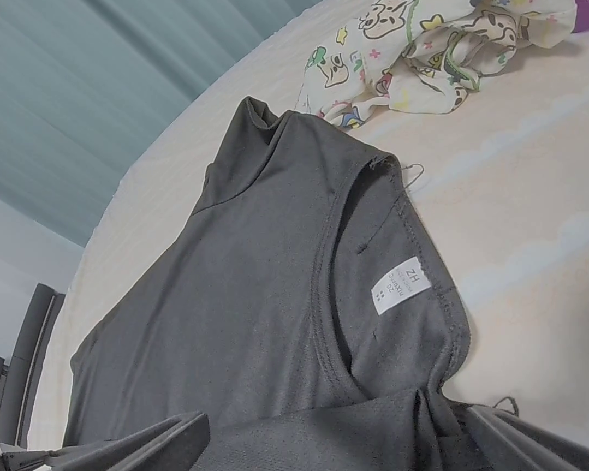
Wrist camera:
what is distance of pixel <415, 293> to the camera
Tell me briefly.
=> The camera sees pixel <415, 293> at a depth of 131 millimetres.
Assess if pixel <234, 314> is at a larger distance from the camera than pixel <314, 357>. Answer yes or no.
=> Yes
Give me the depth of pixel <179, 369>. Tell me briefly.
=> From the viewpoint of this photo, pixel <179, 369> is 223 millimetres away.
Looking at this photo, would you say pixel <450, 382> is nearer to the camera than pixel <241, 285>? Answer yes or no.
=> Yes
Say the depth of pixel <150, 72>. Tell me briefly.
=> From the viewpoint of this photo, pixel <150, 72> is 1383 millimetres away.
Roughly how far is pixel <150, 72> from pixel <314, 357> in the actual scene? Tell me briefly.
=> As the crow flies, pixel <150, 72> to pixel <314, 357> is 1760 millimetres.
